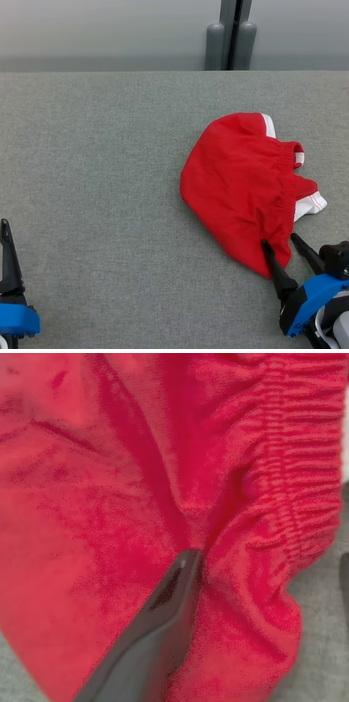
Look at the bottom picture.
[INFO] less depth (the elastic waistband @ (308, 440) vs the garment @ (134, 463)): elastic waistband
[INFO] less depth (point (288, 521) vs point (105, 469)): point (288, 521)
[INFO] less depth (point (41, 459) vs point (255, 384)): point (255, 384)
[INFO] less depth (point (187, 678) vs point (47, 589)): point (187, 678)
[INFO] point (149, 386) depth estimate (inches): 4
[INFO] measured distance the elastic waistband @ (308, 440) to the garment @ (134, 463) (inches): 2
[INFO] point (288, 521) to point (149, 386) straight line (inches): 2
